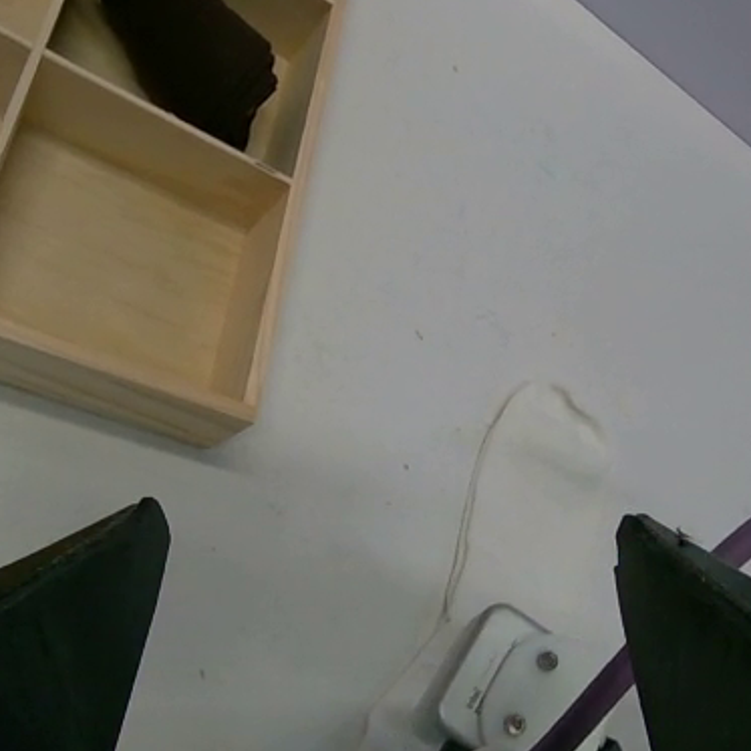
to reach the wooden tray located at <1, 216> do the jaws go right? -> nope
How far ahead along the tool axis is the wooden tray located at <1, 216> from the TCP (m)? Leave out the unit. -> 0.182
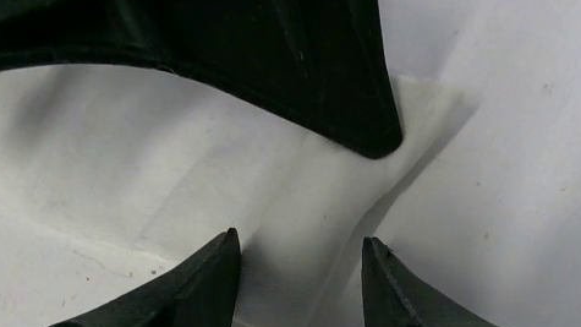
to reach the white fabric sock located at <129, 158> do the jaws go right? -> nope
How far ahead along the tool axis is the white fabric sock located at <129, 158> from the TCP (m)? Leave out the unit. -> 0.052
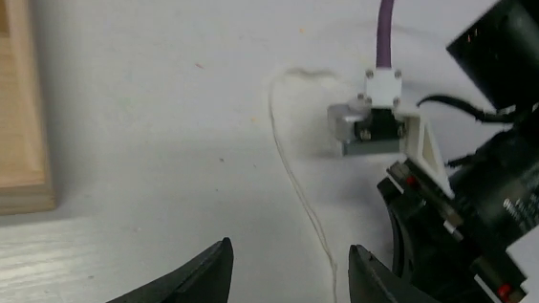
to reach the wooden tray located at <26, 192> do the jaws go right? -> nope
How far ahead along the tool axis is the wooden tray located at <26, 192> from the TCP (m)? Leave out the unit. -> 0.035
